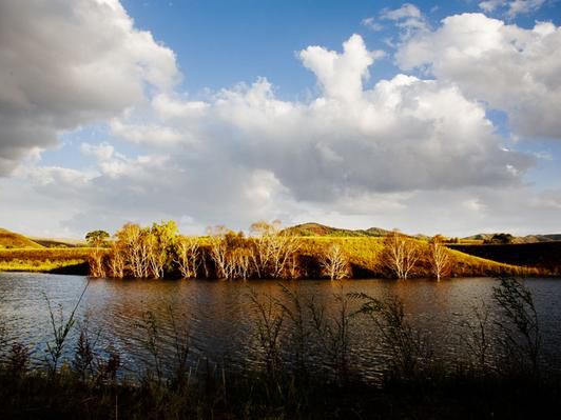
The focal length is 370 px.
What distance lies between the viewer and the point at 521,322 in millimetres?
10502

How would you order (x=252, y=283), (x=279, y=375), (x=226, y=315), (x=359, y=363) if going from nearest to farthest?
1. (x=279, y=375)
2. (x=359, y=363)
3. (x=226, y=315)
4. (x=252, y=283)

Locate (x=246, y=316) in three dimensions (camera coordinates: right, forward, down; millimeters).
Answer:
(-3569, 38650, 11151)

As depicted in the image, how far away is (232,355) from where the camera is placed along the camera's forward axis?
24217mm

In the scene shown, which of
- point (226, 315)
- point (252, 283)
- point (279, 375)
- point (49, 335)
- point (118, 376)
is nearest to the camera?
point (279, 375)

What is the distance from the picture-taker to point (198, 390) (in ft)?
35.4

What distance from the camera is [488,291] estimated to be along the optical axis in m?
60.2

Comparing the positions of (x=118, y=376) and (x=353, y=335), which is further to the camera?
(x=353, y=335)

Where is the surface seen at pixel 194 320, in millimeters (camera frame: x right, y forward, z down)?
(-8262, 35655, 10700)

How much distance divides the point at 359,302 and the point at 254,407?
133 ft

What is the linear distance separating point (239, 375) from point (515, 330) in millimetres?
28126

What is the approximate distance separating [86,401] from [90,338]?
21.1 meters

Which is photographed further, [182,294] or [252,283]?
[252,283]

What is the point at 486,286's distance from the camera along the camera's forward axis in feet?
221

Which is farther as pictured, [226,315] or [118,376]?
[226,315]

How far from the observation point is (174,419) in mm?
7068

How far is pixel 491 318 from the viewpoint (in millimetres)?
38012

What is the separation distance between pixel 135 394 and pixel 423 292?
57192 mm

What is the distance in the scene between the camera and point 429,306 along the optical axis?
43895 mm

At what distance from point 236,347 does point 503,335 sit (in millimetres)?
21749

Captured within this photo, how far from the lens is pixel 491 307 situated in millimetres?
43216

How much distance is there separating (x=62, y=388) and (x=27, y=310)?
38345 millimetres

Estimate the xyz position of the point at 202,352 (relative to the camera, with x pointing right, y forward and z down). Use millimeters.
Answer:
(-5195, 24862, 9582)
